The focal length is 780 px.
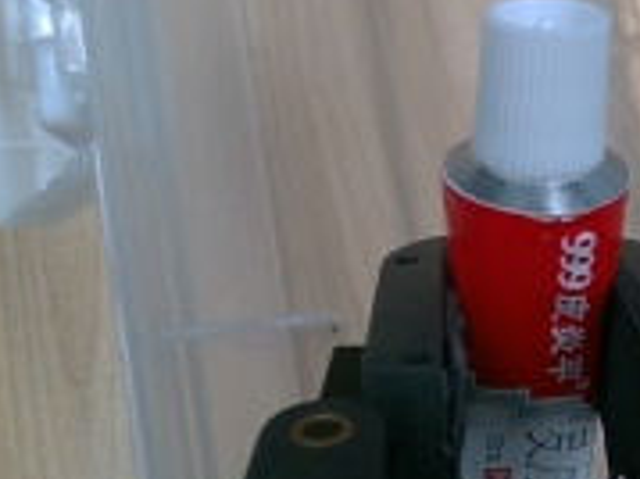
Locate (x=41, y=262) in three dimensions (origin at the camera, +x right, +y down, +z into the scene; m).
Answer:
(-0.067, 0.006, 0.207)

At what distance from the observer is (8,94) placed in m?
0.150

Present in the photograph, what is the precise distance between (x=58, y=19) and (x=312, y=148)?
0.100m

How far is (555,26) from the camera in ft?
0.254

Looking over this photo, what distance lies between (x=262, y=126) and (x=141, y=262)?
0.150ft

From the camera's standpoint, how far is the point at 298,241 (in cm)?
20.2

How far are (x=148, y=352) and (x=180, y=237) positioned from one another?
0.096 feet

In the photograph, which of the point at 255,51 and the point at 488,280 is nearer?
the point at 488,280

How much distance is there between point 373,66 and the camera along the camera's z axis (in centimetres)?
20.4

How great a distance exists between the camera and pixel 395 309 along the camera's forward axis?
0.282 feet

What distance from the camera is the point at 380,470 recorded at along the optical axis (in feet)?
0.213

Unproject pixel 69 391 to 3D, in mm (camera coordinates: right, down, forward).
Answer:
(-60, 37, 203)

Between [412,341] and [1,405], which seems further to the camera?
[1,405]

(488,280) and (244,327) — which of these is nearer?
(488,280)

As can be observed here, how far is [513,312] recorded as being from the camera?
87 millimetres

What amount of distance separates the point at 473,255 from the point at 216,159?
128 mm

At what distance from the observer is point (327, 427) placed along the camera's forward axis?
2.87 inches

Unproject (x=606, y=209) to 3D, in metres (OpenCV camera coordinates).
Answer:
(0.031, -0.003, 0.081)

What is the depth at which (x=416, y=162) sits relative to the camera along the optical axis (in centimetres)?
20.0

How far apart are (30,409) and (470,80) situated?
0.137m
